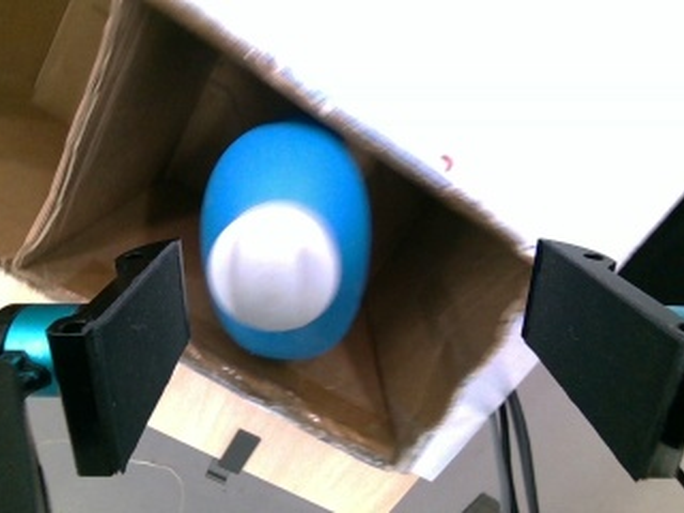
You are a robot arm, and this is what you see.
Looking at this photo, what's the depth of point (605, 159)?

Approximately 30.7cm

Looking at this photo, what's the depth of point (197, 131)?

Approximately 28.1cm

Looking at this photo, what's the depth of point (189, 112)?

Approximately 26.5cm

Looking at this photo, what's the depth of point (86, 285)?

Approximately 15.3cm

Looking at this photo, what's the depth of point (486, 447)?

Approximately 115.7cm

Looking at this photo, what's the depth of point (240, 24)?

Approximately 26.7cm

